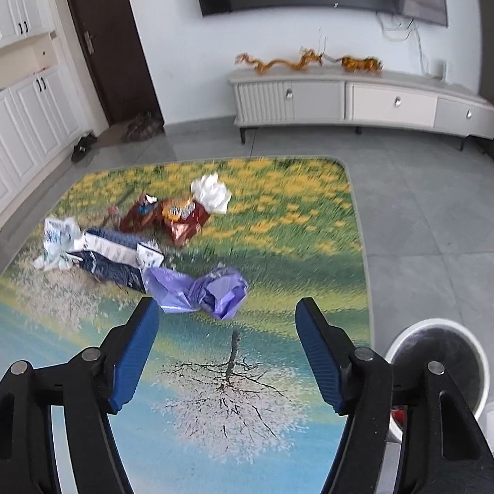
<question>Can you estimate how wide the red snack bag located at (185, 216) actually is? Answer in a sentence.</question>
<answer>The real-world width of the red snack bag located at (185, 216) is close to 6.2 centimetres.</answer>
<question>Can you tell whether the white tissue located at (209, 192) is broader than 7 centimetres? Reply YES or NO.</question>
<answer>NO</answer>
<question>distance the white round trash bin located at (440, 340) and the red snack bag located at (185, 216)
Answer in a sentence.</question>
<answer>The Euclidean distance from the white round trash bin located at (440, 340) to the red snack bag located at (185, 216) measures 53.0 centimetres.</answer>
